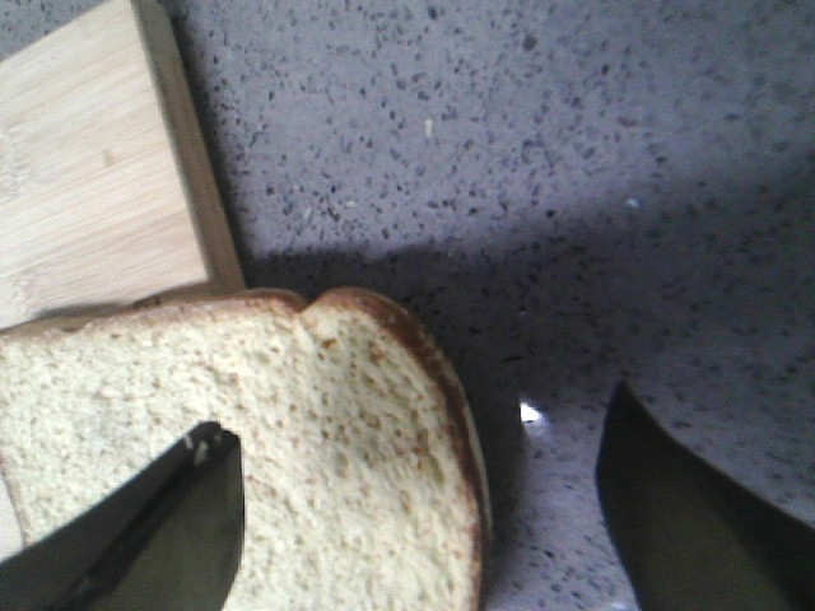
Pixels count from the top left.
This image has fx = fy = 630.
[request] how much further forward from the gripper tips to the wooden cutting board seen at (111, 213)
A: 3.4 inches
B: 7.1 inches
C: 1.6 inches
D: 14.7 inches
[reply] A: 3.4 inches
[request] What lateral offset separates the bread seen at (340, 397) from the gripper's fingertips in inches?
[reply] 0.7 inches left
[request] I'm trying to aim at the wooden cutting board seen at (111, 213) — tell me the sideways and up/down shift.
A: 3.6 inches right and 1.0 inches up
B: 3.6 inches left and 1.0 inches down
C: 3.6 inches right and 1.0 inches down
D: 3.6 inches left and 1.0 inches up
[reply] D: 3.6 inches left and 1.0 inches up
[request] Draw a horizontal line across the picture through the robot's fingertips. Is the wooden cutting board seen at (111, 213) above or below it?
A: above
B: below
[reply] A: above
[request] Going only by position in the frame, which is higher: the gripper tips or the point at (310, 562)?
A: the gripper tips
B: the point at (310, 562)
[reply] A: the gripper tips
